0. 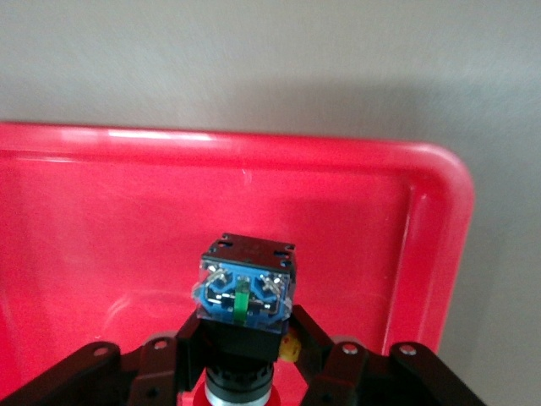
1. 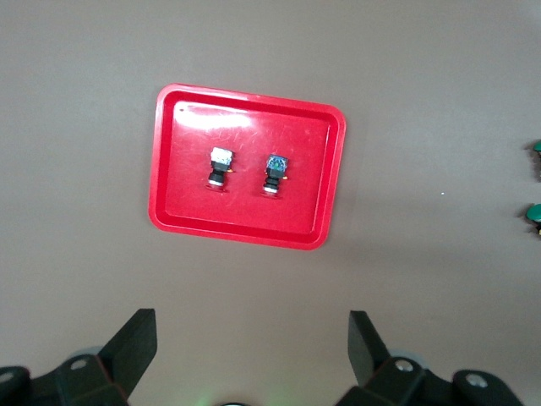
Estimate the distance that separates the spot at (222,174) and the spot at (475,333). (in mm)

616 mm.

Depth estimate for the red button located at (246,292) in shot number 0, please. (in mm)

121 mm.

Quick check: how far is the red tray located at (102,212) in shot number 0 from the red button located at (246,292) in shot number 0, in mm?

143 mm.

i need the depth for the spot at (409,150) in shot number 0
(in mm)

170 mm.

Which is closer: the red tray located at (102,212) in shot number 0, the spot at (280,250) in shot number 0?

The spot at (280,250) in shot number 0.

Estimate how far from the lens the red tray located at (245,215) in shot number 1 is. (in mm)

629 mm.

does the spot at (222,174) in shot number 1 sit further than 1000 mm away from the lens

Nope.

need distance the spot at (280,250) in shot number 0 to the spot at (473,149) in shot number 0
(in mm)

149 mm.

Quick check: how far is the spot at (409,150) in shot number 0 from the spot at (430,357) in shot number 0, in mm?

104 mm.

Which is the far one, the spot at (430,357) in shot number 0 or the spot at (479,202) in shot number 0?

The spot at (479,202) in shot number 0.

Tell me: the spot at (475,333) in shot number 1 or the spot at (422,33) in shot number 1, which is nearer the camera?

The spot at (422,33) in shot number 1.

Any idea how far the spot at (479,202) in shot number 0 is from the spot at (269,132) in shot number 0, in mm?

144 mm.

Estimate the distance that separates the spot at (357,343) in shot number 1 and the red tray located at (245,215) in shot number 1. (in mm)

502 mm.

